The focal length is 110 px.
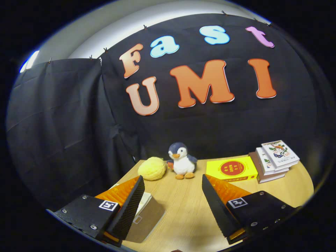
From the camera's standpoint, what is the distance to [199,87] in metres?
0.66

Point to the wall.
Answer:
(59, 133)

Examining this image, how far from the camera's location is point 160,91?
781 mm

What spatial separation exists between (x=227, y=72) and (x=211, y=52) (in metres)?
0.19

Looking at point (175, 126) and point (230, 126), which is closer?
point (230, 126)

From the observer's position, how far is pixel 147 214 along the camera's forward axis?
0.23 metres

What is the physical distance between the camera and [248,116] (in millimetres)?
571

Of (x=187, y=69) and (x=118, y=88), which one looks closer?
(x=187, y=69)

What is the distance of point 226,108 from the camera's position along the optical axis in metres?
0.62

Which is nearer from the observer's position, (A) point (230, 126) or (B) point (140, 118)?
(A) point (230, 126)

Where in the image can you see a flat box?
(147, 218)

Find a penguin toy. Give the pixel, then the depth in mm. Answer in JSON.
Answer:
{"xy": [181, 160], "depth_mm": 542}

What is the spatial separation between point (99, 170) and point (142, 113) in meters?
0.68

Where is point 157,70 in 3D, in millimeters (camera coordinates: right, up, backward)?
(-77, 457, -745)

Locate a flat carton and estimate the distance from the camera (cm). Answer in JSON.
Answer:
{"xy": [232, 169], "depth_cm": 44.2}

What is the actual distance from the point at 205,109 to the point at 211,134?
18.3 centimetres

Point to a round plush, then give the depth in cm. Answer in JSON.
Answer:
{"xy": [152, 168], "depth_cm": 54.9}

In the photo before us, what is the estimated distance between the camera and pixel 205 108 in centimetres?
68.5

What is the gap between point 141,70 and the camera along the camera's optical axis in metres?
0.80

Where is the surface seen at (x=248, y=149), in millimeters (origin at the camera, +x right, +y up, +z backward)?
(539, -172, -612)

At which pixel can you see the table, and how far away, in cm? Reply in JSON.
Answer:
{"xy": [181, 213], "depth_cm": 30.1}

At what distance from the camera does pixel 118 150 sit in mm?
968

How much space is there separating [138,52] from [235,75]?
78.6 centimetres
